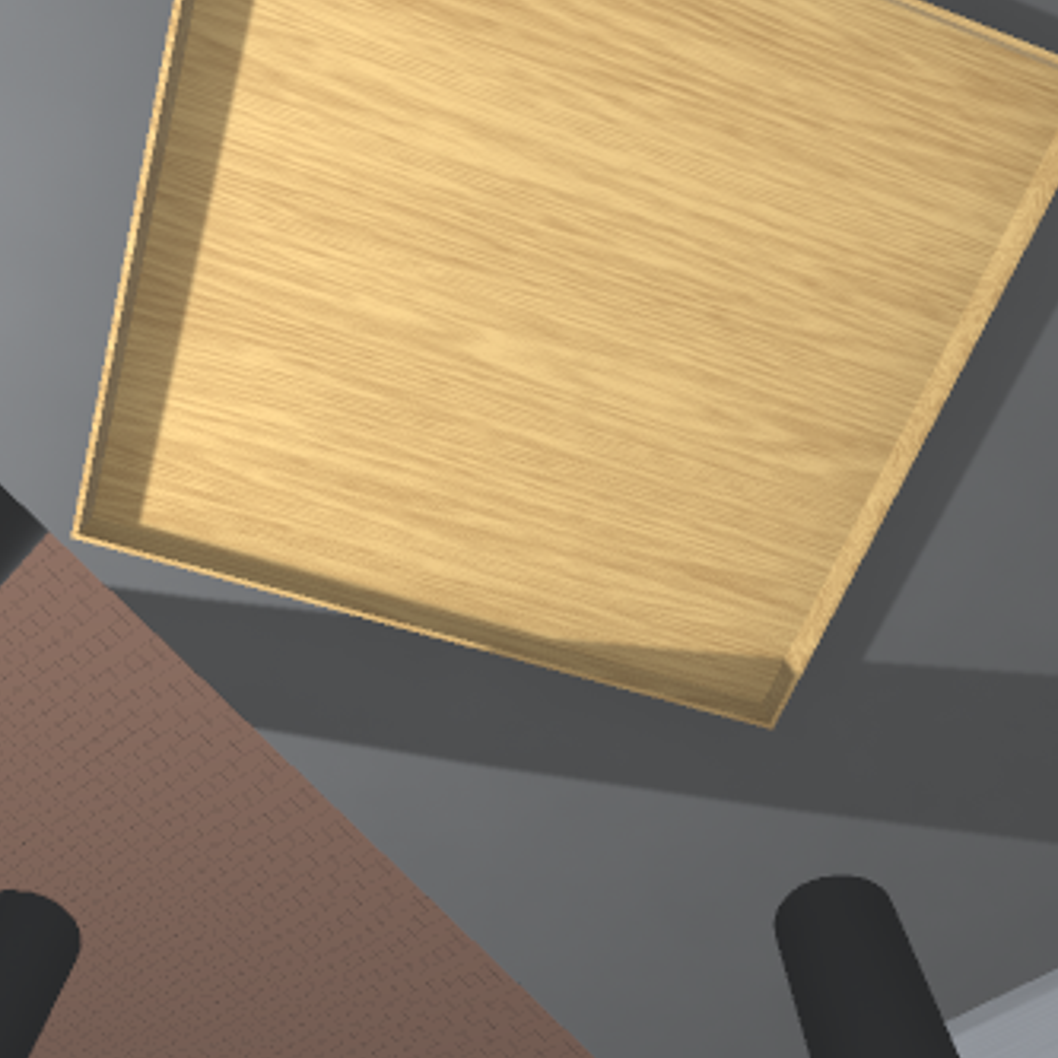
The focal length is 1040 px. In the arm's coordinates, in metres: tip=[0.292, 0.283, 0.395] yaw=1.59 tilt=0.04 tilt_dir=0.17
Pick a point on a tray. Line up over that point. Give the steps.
Tray: pixel (544, 246)
Going straight down, the gripper lands at: (491, 254)
Gap right in the image ≈ 0.019 m
Gap up in the image ≈ 0.004 m
Image right, in the arm's axes = (cos(yaw), sin(yaw)) = (cos(1.59), sin(1.59)) = (-0.019, 1.000)
Image up, in the arm's axes = (-sin(yaw), cos(yaw)) = (-1.000, -0.019)
Move = gap right * image right + gap up * image up = 0.019 * (-0.019, 1.000) + 0.004 * (-1.000, -0.019) = (-0.004, 0.019) m
Goal = tip + move = (0.292, 0.283) + (-0.004, 0.019) = (0.288, 0.302) m
Length of the move = sqrt((-0.004)^2 + 0.019^2) = 0.019 m
Already lined up (within 0.02 m)? 0.019 < 0.02, so yes
